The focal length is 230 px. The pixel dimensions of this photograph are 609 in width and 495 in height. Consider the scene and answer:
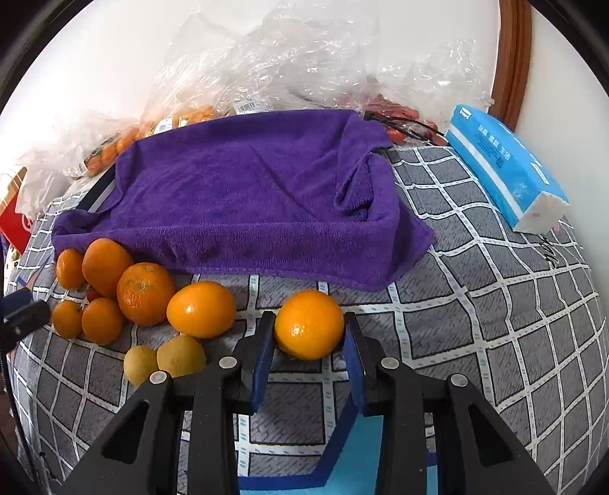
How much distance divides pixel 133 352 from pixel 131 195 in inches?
8.03

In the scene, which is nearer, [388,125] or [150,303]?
[150,303]

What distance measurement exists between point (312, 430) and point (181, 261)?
4.96 inches

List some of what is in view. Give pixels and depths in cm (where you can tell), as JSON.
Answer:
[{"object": "blue tissue pack", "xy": [506, 168]}, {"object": "purple towel", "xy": [251, 198], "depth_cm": 18.8}, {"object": "small orange", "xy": [309, 324], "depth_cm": 9.8}]

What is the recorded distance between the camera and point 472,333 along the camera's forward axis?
0.10 m

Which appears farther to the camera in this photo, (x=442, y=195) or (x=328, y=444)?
(x=442, y=195)

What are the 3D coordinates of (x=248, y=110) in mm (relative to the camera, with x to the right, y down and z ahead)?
(-83, -206, 270)

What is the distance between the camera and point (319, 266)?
0.13 metres

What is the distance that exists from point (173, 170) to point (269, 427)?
0.28 meters

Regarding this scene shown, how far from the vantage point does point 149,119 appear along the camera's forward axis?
312mm

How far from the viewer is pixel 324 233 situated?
0.391 feet

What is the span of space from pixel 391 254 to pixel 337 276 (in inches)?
1.28

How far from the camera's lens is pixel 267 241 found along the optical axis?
124 mm

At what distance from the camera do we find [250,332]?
0.12m

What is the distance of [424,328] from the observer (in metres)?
0.11

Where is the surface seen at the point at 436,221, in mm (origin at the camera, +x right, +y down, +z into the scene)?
(103, -31, 169)

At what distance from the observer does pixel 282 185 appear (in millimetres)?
195

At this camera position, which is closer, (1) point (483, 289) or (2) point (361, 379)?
(2) point (361, 379)
